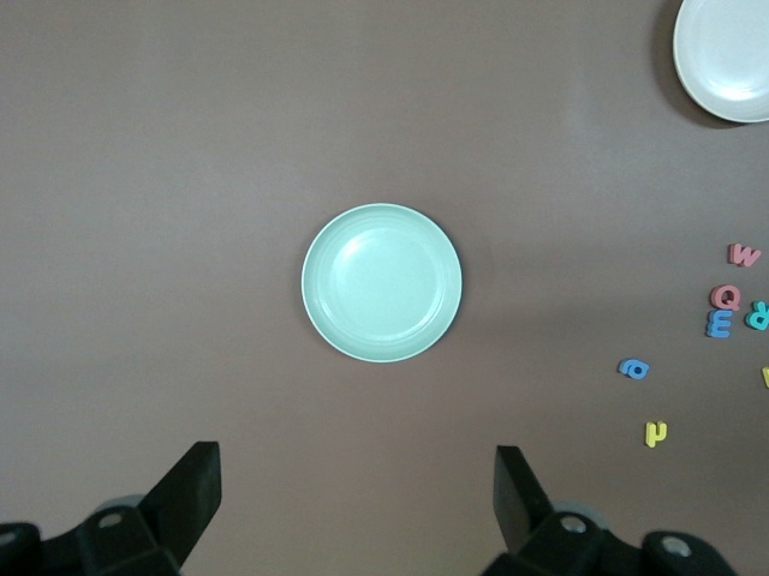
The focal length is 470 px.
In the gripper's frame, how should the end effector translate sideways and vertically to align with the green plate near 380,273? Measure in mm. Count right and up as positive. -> -1, 50
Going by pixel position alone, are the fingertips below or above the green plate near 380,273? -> below
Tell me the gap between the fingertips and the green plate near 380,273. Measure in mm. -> 442
